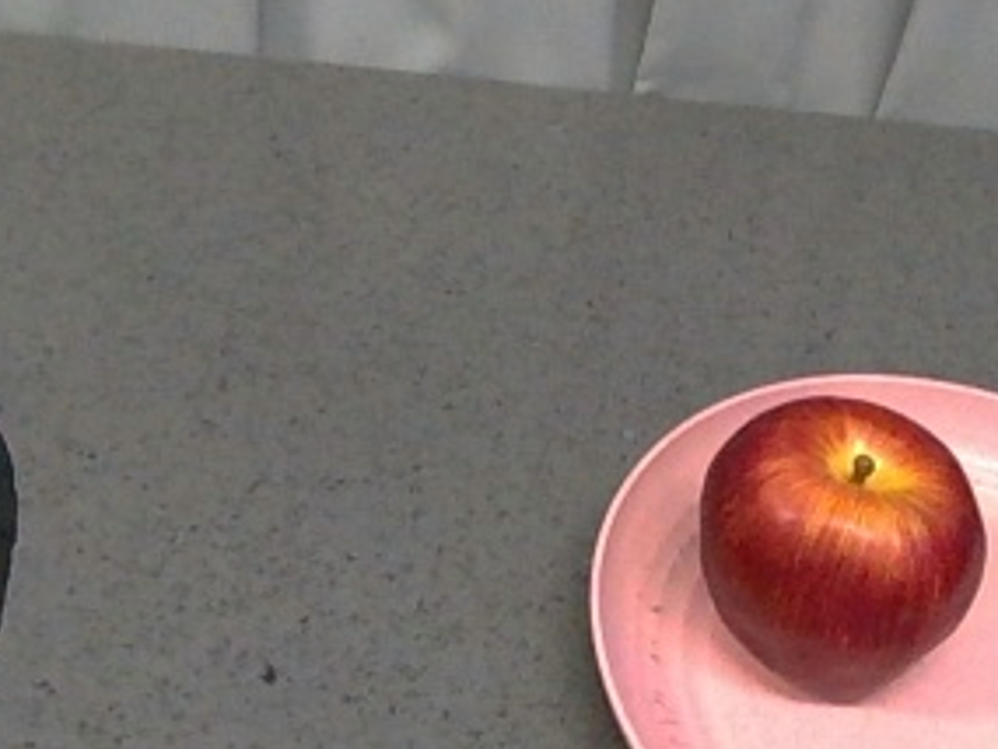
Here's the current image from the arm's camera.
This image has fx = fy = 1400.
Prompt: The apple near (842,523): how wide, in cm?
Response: About 7.9 cm.

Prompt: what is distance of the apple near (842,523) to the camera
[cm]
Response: Depth: 38.1 cm.

